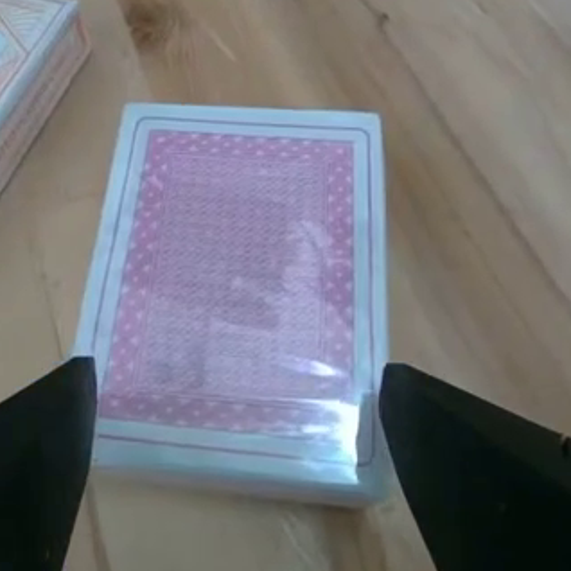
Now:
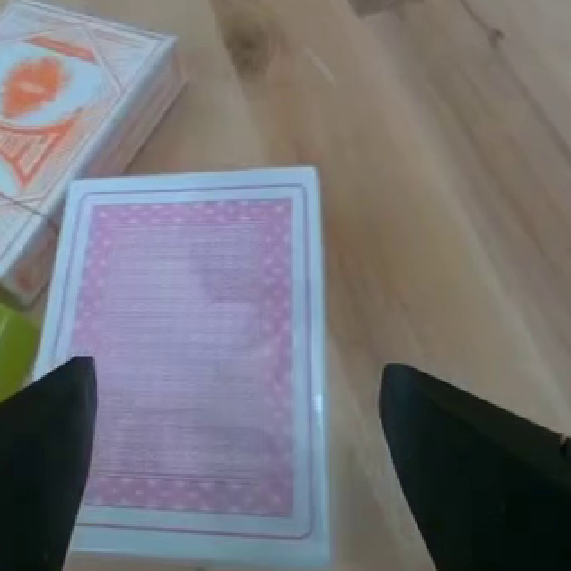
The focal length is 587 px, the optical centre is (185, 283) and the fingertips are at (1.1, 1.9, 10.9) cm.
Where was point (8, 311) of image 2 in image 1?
out of view
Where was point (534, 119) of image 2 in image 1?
[417, 97]
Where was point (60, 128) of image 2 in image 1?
out of view
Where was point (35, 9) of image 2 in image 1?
out of view
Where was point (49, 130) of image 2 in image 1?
out of view
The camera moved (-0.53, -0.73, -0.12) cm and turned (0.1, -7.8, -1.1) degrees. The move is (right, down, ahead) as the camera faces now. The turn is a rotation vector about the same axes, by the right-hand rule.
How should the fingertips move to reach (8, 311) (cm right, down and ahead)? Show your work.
In image 1: out of view, so can't triangulate
Estimated depth: about 14.9 cm
Right of the camera = (x - centre x) * depth / focal length = (8 - 185) * 14.9 / 587 = -4.5 cm
Down from the camera = (y - centre y) * depth / focal length = (311 - 283) * 14.9 / 587 = 0.7 cm
Offset = (right, down, depth) - fingertips = (-4.5, 0.7, 14.9) - (1.1, 1.9, 10.9) = (-5.6, -1.2, 4.0) cm
Between the fingers? no
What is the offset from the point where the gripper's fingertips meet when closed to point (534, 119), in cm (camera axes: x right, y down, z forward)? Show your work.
In image 1: (417, 97)
Lens distortion: small
Corrected for the turn = (417, 97) rotated by (-0.1, 7.8, 1.1) degrees = (519, 91)
Disparity in y = 91 - 119 = -28 px
Pixels from centre = 91 - 283 = -192 px
Depth = (focal length * move down - pixels from centre * move ahead) / disparity = (587 * (-0.73) - (-192) * (-0.12)) / (-28) = (-428.51 - 23.04) / (-28) = -451.55 / (-28) = 16.1 cm
Right of the camera: about 9.7 cm
Down from the camera: about -4.6 cm
Offset = (right, down, depth) - fingertips = (9.7, -4.6, 16.1) - (1.1, 1.9, 10.9) = (8.6, -6.5, 5.2) cm
Between the fingers? no
